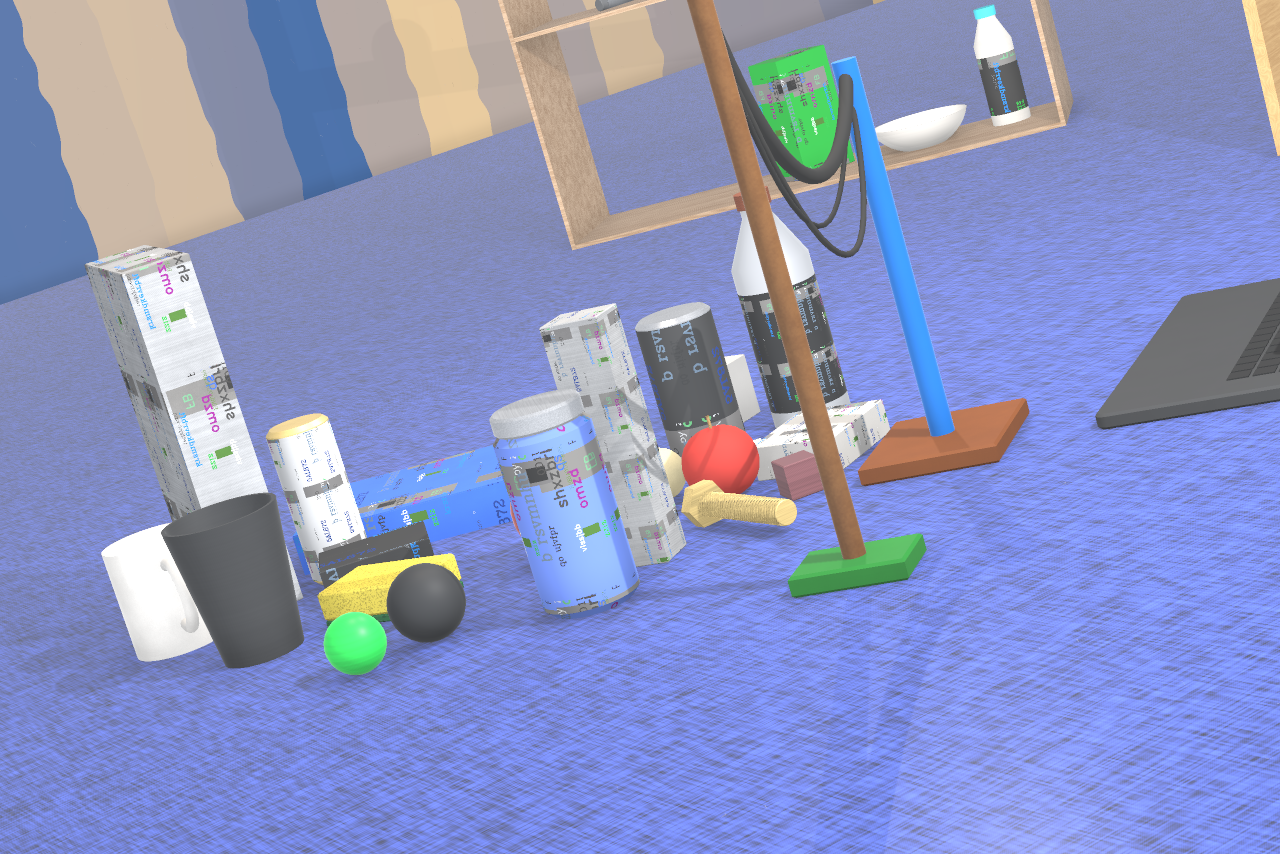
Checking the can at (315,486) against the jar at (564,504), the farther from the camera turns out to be the can.
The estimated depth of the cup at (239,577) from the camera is 1.78m.
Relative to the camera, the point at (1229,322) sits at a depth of 1.91m.
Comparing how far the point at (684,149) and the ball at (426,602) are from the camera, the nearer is the ball at (426,602).
